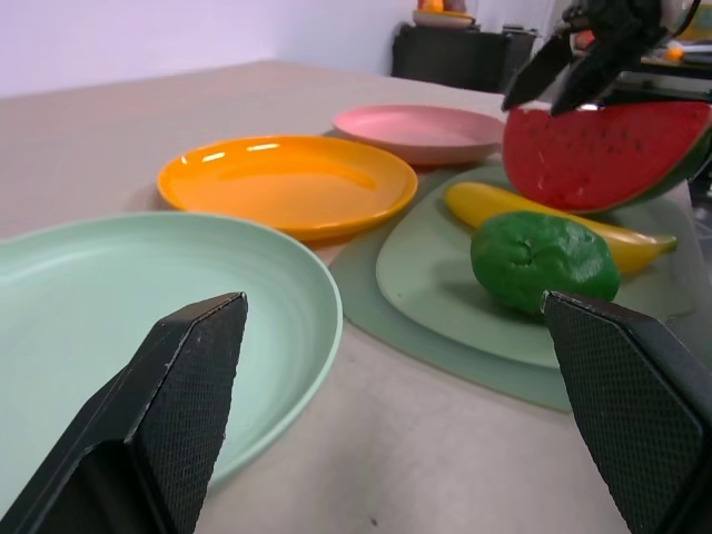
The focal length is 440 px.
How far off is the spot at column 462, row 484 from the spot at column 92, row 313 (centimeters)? 18.2 centimeters
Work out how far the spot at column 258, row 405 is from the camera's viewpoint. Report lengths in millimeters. 165 millimeters
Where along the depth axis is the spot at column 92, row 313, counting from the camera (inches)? 8.2 inches
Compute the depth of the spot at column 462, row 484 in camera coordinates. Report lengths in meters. 0.147 meters
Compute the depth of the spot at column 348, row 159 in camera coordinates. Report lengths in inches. 15.6 inches
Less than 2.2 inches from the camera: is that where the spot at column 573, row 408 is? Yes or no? No
